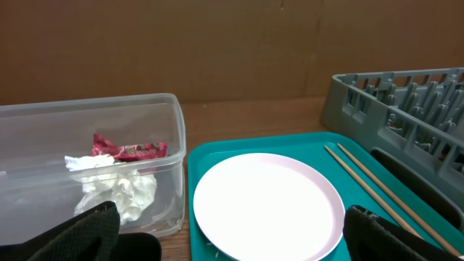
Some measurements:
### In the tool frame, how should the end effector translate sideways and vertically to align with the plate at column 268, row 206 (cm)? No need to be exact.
5 centimeters to the right / 15 centimeters down.

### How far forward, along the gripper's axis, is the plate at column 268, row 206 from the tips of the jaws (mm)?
160 millimeters.

